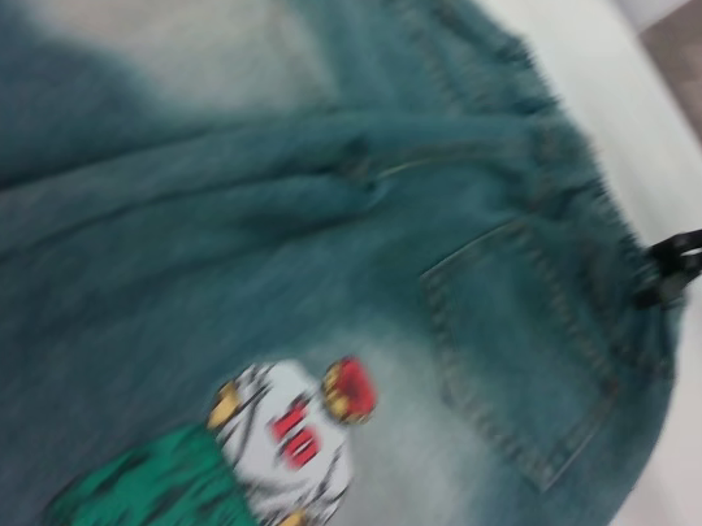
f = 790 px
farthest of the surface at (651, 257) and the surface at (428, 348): the surface at (651, 257)
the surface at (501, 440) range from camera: 36 cm
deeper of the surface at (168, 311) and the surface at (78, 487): the surface at (168, 311)
